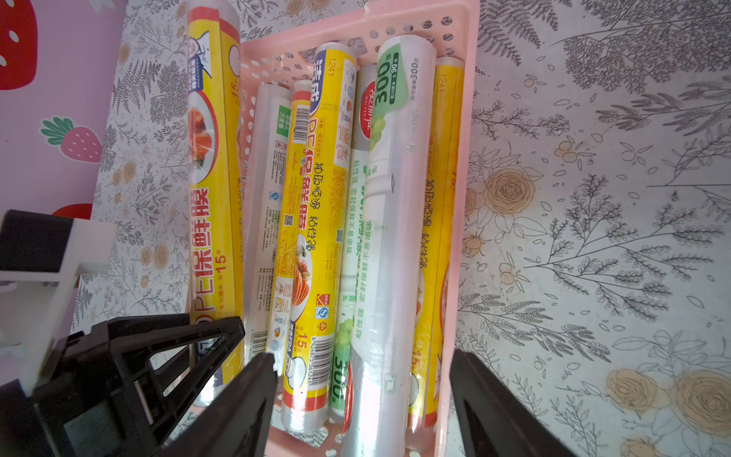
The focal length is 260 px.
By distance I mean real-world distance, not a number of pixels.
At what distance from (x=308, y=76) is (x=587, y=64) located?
0.861 ft

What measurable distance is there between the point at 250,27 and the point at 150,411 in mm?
451

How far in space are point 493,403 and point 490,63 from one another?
276 millimetres

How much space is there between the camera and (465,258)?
0.24 m

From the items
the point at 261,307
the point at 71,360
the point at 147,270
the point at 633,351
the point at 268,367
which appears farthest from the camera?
the point at 147,270

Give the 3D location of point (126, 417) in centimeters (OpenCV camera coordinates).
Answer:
(-13.3, 10.2, 14.5)

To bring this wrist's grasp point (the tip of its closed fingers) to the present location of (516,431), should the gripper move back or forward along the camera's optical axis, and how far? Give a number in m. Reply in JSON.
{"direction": "back", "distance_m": 0.036}

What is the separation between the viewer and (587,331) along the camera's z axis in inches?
7.90

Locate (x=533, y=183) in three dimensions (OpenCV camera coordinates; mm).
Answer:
(151, -34, 224)

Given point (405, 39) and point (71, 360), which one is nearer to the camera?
point (71, 360)

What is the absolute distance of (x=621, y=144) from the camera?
20.3 cm

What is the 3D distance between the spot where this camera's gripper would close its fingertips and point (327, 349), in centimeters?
13.7

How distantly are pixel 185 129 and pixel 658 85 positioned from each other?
572 millimetres

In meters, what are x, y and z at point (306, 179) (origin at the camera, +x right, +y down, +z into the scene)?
(-0.048, -0.037, 0.224)

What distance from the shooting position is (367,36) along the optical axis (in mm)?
216

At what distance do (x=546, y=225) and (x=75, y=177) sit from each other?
802 mm

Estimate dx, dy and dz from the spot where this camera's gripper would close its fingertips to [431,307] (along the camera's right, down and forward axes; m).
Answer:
(0.055, 0.010, 0.107)

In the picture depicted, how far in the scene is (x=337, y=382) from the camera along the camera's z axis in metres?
0.23

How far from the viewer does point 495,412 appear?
6.7 centimetres

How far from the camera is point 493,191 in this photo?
236 mm

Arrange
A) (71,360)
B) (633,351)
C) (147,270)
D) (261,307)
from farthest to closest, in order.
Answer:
(147,270), (261,307), (633,351), (71,360)

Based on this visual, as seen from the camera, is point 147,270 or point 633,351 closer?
point 633,351

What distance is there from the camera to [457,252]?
0.17 meters

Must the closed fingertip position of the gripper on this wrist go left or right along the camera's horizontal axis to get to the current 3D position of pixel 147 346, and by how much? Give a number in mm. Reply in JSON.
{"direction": "left", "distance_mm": 133}

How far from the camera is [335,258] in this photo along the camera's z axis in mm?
223

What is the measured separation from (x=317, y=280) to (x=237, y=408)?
14.6cm

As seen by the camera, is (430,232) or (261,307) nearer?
(430,232)
